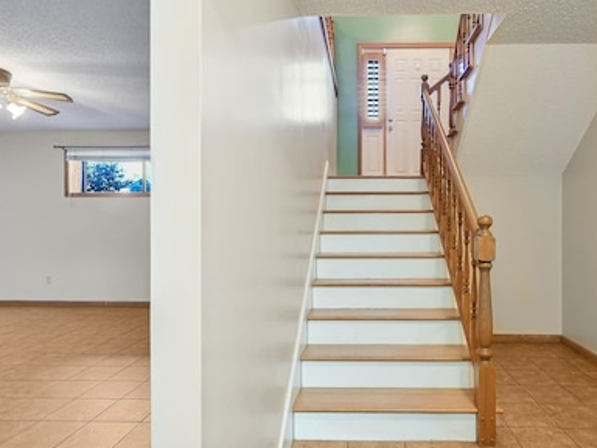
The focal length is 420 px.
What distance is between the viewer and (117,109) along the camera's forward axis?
534cm

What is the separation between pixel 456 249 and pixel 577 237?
168cm

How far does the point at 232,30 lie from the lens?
1.32 metres

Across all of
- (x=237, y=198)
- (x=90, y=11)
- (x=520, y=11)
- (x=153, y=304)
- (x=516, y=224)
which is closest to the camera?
(x=153, y=304)

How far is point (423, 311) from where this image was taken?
8.98ft

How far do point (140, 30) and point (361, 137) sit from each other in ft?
10.3

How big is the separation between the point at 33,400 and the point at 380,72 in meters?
5.09

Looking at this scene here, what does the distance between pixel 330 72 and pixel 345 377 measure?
3.23 metres

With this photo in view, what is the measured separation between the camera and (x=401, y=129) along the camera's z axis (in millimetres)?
5588

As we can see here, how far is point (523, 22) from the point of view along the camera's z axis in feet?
8.25

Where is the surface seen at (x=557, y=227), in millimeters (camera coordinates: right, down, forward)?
(2604, 37, 3831)

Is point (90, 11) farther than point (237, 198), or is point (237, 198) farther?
point (90, 11)

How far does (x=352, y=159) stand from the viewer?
5.67 m

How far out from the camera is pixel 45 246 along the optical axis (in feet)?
21.4

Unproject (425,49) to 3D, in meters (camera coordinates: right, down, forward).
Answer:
(1.76, -2.38, 5.59)

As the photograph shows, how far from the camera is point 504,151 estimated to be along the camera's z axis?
3666 mm

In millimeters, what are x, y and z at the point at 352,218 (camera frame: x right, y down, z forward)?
(505, -45, 3703)

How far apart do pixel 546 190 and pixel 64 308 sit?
642cm

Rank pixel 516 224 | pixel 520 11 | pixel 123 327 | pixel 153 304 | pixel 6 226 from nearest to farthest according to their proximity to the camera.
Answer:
pixel 153 304, pixel 520 11, pixel 516 224, pixel 123 327, pixel 6 226

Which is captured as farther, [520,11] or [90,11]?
[90,11]

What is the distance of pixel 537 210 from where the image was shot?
388 centimetres

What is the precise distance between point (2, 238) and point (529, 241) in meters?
7.04

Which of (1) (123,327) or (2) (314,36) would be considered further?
(1) (123,327)
